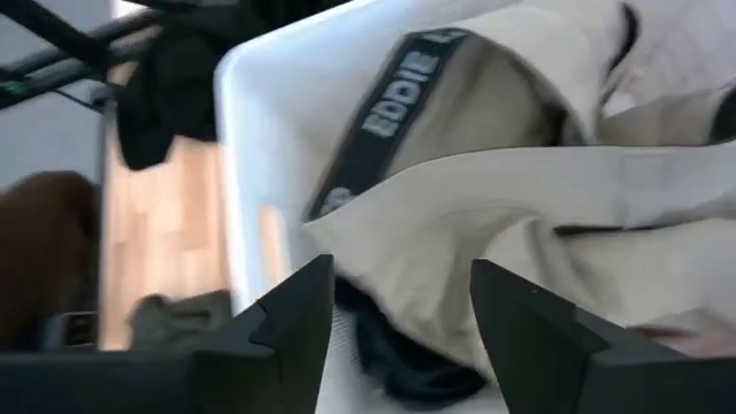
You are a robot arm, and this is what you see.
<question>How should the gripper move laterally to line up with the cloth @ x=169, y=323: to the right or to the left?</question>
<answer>left</answer>
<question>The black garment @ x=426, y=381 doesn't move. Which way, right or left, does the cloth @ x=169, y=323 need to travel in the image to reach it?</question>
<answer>right</answer>
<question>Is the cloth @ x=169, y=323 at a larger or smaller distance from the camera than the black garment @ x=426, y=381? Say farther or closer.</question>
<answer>farther</answer>
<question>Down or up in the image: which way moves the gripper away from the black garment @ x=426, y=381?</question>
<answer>up</answer>
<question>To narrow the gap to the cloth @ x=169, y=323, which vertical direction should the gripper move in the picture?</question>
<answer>down</answer>
